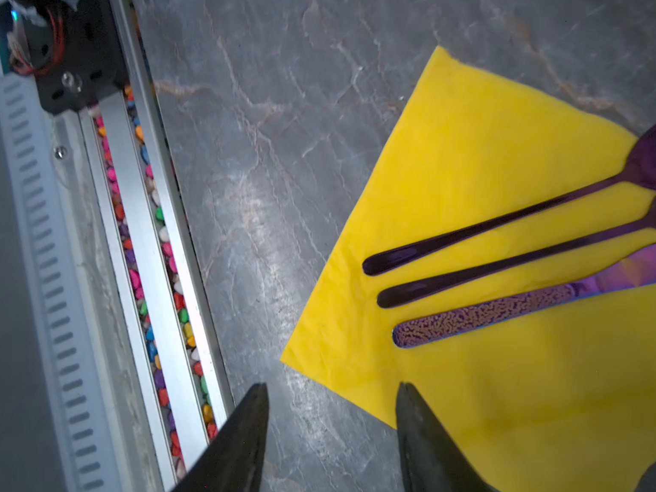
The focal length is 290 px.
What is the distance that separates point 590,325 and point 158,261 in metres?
0.27

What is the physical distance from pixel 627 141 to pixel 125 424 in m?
0.36

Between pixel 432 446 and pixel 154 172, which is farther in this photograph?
pixel 154 172

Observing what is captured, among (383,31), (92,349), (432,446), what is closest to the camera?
(432,446)

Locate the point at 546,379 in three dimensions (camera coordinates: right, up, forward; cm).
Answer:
(12.2, -7.0, 16.1)

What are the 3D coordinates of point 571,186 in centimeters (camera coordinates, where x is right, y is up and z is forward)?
(14.1, 3.2, 16.3)

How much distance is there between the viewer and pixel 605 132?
160 millimetres

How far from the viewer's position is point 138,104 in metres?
0.22

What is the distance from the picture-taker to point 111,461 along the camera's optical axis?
204 mm

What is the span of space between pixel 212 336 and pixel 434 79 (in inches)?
8.42

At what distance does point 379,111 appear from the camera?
18.6 centimetres

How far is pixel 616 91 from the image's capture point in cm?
16.5

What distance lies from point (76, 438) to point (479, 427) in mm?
270

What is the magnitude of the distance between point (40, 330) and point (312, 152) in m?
0.24

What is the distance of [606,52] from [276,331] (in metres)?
0.26

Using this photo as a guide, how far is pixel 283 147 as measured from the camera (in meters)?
0.20

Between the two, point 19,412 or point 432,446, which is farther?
point 19,412

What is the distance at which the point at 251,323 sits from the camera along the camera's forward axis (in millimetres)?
194

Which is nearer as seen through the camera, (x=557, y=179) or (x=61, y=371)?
(x=557, y=179)

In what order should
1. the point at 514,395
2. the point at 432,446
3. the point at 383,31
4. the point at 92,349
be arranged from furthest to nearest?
the point at 92,349 > the point at 383,31 > the point at 514,395 > the point at 432,446

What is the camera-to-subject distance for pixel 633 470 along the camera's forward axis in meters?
0.15

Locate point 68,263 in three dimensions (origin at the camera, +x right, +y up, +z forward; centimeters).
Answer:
(-19.4, -1.2, 21.7)

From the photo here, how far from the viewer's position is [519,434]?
16.1 cm
